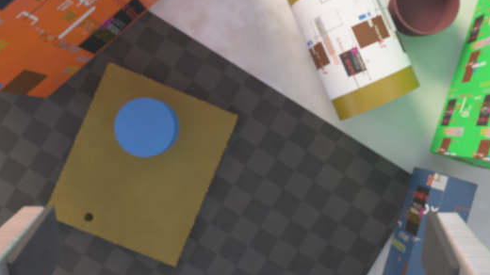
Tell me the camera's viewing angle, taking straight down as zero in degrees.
1
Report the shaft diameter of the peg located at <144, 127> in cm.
3.7
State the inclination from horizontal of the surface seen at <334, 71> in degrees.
52
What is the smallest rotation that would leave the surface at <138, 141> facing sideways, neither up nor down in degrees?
90
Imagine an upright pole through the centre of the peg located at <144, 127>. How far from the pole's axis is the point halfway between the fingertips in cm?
6.8
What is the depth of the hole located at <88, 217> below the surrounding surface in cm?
0.8
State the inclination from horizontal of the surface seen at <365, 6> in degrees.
20
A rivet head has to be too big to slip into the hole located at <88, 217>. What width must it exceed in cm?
0.6
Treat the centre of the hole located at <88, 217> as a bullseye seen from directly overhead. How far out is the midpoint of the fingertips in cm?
10.8
